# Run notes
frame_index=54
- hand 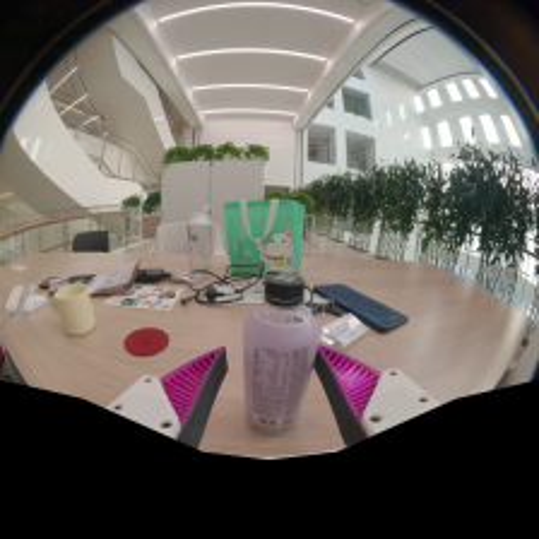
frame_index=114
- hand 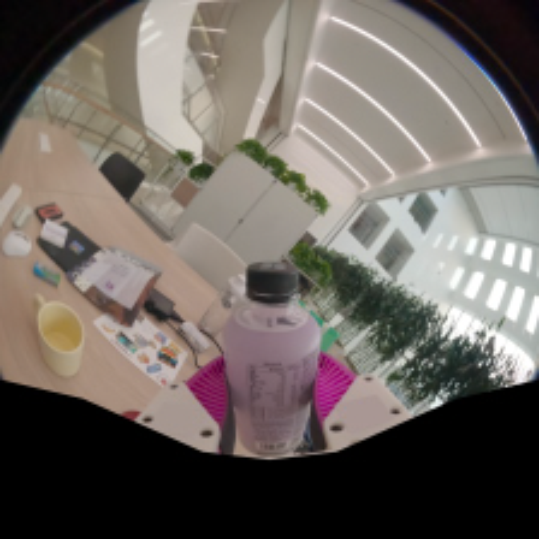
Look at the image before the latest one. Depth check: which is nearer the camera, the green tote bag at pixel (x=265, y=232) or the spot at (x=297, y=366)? The closer one is the spot at (x=297, y=366).
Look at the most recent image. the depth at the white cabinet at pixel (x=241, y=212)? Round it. It's roughly 112 inches from the lens.
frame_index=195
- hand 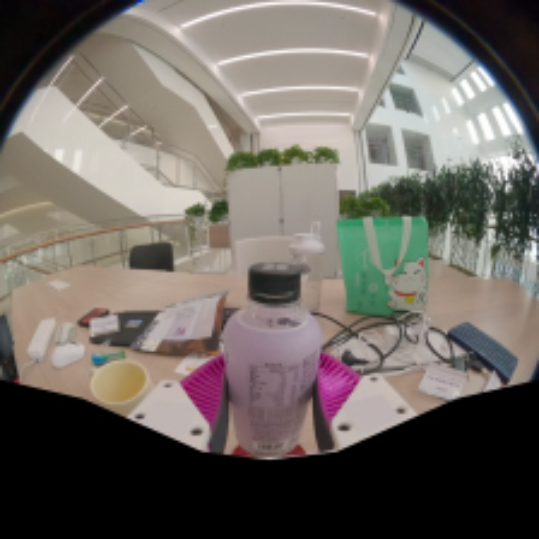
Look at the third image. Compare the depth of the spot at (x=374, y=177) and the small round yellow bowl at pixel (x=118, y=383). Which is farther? The farther one is the spot at (x=374, y=177).
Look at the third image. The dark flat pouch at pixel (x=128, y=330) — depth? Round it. Somewhere near 17 inches.
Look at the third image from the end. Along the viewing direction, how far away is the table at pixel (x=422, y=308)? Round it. That's 19 inches.
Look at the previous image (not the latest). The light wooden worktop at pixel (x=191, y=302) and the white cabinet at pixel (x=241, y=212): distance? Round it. Looks like 92 inches.
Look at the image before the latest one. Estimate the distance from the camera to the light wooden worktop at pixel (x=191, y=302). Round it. It's 28 inches away.
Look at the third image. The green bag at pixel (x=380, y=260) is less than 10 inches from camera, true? no
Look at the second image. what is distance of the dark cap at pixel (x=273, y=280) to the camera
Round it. I'd say 4 inches.
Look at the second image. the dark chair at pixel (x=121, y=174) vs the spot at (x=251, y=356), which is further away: The farther one is the dark chair at pixel (x=121, y=174).
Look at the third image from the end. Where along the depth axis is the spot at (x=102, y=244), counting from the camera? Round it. 51 inches from the camera.
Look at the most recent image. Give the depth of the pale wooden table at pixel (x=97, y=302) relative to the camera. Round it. Maybe 24 inches.
